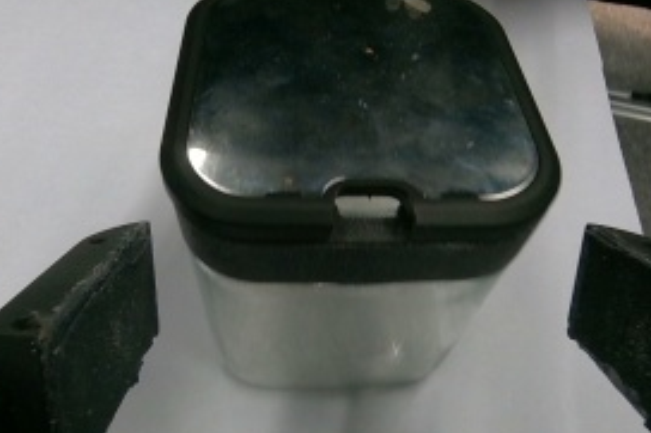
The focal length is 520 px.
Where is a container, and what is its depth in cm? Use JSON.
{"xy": [357, 161], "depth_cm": 9.3}
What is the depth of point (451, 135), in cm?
9.8
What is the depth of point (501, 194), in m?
0.091
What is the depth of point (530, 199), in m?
0.092
